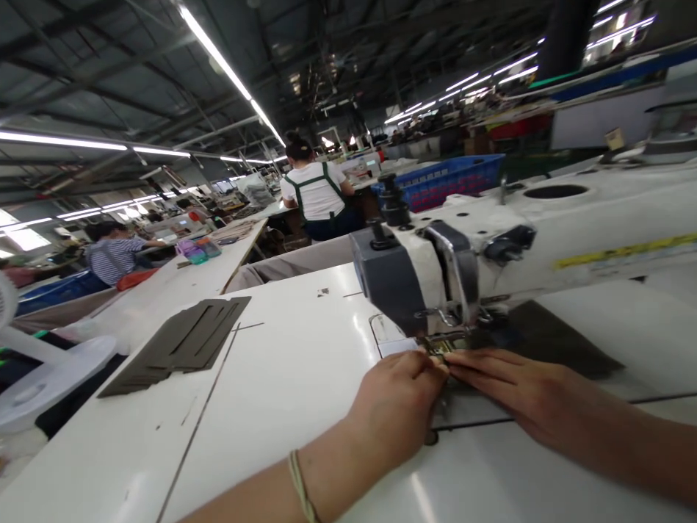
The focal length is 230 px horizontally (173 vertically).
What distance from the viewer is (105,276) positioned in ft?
5.106

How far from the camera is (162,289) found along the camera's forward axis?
3.158ft

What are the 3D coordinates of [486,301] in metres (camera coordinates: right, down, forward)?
(0.102, 0.039, 0.184)

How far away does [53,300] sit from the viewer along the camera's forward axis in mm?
1590

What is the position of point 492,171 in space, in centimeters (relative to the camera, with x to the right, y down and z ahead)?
(82.8, -69.7, 142.9)

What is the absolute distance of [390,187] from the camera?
1.572 metres

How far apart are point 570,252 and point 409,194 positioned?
4.126 feet

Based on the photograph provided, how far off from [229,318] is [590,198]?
0.555 m

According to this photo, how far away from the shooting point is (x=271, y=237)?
1.803 m

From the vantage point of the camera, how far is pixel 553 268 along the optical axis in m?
0.158

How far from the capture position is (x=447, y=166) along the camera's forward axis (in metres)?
1.699

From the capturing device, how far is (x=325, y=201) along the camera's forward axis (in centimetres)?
137.3

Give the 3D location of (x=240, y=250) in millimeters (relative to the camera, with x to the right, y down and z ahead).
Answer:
(-577, -81, 1170)

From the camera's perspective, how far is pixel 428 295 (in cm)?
16.8
